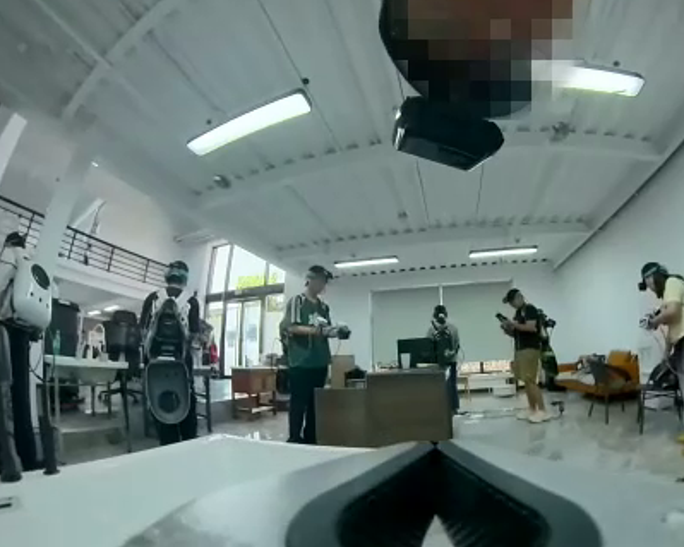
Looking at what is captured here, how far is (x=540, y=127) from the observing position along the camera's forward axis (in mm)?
1786

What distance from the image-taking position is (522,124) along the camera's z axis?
1.822 m

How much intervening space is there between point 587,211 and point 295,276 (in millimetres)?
5302

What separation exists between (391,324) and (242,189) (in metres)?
3.345

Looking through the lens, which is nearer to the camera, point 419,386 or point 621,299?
point 419,386

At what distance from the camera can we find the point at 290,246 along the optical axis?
4744mm

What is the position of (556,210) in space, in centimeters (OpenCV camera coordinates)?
(292.6, -103.4, 282.4)

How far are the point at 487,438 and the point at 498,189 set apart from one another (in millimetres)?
2842

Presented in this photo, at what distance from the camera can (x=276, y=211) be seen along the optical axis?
12.153 feet

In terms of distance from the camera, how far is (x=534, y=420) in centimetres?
193.4

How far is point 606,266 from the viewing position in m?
2.552

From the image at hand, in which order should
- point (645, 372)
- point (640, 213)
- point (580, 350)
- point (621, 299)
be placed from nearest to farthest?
point (645, 372) → point (640, 213) → point (621, 299) → point (580, 350)

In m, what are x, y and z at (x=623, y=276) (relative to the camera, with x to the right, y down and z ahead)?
(3.690, -0.103, 2.158)

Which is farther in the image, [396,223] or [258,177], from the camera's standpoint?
[396,223]

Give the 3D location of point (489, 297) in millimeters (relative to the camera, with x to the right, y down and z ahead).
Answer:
(2700, 404, 4242)

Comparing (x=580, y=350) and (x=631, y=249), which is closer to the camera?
(x=631, y=249)

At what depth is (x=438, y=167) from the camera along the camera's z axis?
2.605 meters

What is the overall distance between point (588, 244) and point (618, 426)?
309.7 cm

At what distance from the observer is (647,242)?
171.4 centimetres

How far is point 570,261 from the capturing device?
11.769ft

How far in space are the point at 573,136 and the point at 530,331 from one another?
208.1 cm

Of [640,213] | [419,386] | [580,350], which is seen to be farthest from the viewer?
[580,350]

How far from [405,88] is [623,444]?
10.828 ft
